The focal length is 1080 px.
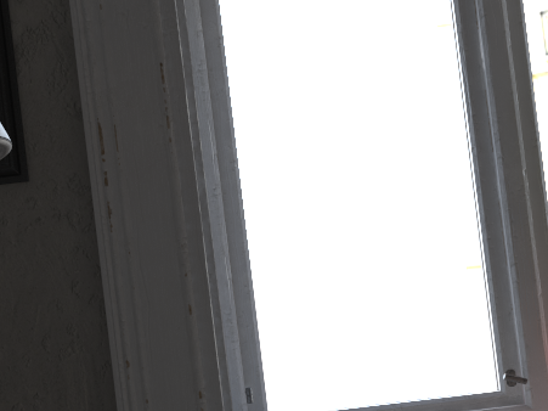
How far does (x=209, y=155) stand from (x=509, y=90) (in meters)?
0.67

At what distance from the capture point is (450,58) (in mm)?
6122

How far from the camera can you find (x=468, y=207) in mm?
6051

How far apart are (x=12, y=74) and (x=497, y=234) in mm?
1114

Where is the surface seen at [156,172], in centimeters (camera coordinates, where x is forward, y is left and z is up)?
(197, 22, 6)

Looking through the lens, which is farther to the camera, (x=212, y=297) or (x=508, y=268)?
(x=508, y=268)

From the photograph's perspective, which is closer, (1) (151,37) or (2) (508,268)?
(1) (151,37)

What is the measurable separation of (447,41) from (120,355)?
14.9 feet

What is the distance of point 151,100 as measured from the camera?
1.98 m

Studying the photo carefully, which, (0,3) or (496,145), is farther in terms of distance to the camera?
(496,145)

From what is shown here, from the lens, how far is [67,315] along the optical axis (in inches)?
77.3

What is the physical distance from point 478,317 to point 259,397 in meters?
3.83

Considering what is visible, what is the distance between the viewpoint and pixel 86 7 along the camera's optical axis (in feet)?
6.51

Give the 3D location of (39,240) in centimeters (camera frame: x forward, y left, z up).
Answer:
(197, 43, -6)

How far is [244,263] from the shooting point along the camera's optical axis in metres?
2.38

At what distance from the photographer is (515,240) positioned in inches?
94.4

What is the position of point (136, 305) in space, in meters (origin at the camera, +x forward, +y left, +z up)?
(1.94, 0.25, -0.18)

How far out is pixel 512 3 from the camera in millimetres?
2474

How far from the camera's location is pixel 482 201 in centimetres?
243

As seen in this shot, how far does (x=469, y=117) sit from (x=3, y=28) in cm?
105

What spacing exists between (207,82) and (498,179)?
676 mm
